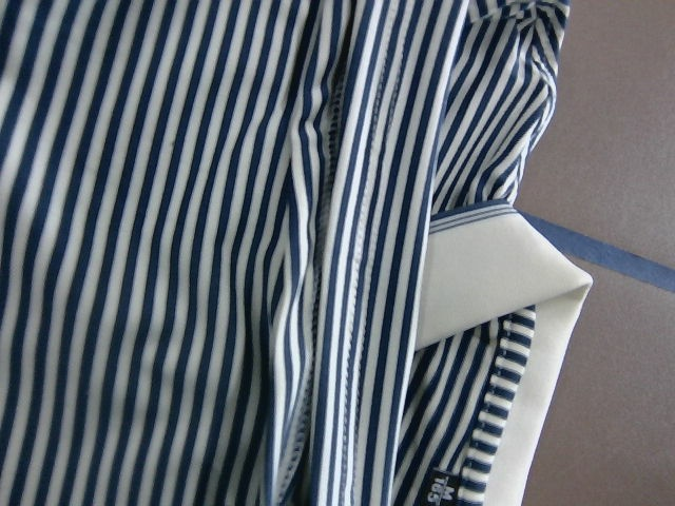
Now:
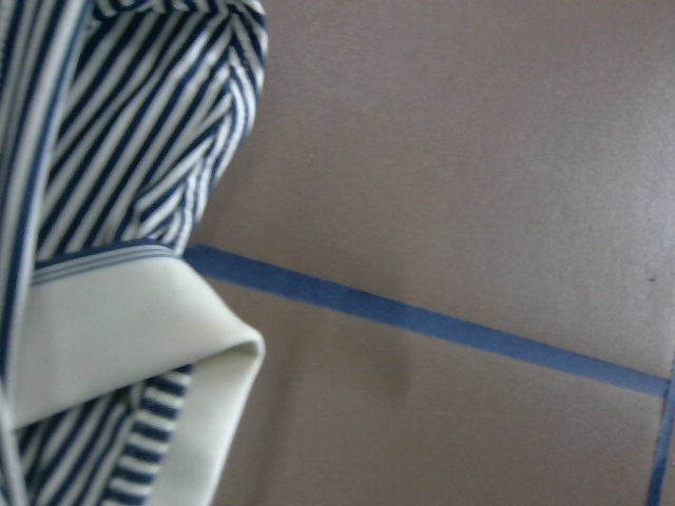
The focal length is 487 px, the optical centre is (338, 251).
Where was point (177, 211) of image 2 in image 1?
[516, 178]
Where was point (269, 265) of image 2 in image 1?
[568, 229]
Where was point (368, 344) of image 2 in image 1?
[639, 299]
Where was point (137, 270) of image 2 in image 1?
[506, 225]
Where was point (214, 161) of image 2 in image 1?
[538, 143]
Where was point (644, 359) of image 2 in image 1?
out of view
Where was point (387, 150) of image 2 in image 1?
[643, 135]
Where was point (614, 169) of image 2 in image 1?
out of view
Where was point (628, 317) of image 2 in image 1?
out of view
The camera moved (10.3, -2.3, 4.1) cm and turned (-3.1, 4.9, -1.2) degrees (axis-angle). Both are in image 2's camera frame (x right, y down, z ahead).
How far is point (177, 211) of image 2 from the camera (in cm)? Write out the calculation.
In image 1: (516, 178)
Lens distortion: small
Corrected for the turn = (516, 178) rotated by (3.1, -4.9, 1.2) degrees = (473, 156)
Disparity in x = 473 − 177 = 296 px
Pixels from centre = 473 − 338 = 135 px
Depth = (focal length × move right − pixels from centre × move ahead) / disparity = (487 × 10.3 − 135 × 4.1) / 296 = (5016.1 − 553.5) / 296 = 4462.6 / 296 = 15.1 cm
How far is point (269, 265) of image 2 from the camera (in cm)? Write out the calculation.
In image 1: (568, 229)
Lens distortion: small
Corrected for the turn = (568, 229) rotated by (3.1, -4.9, 1.2) degrees = (520, 208)
Disparity in x = 520 − 269 = 251 px
Pixels from centre = 520 − 338 = 182 px
Depth = (focal length × move right − pixels from centre × move ahead) / disparity = (487 × 10.3 − 182 × 4.1) / 251 = (5016.1 − 746.2) / 251 = 4269.9 / 251 = 17.0 cm
